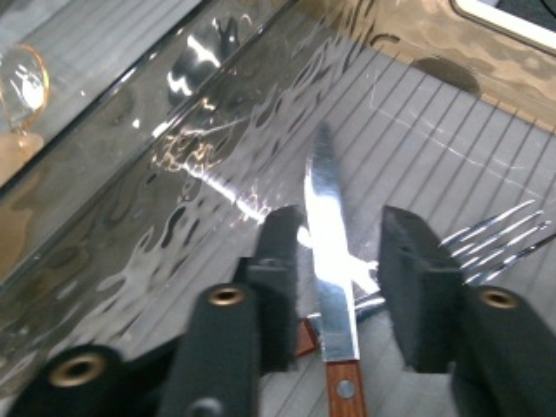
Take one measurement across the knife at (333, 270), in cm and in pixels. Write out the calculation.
True size ≈ 1.5 cm
Edge pixels: (314, 273), (349, 269)
Apparent size = √((349 − 314)² + (273 − 269)²) = 35 px
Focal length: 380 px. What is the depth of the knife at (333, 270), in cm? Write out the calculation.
Depth = focal length × true size / apparent size = 380 × 1.5 / 35 = 16.3 cm
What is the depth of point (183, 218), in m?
0.150
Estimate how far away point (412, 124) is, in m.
0.196
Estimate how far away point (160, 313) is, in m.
0.160
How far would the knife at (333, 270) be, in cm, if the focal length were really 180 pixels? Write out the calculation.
Depth = focal length × true size / apparent size = 180 × 1.5 / 35 = 7.7 cm
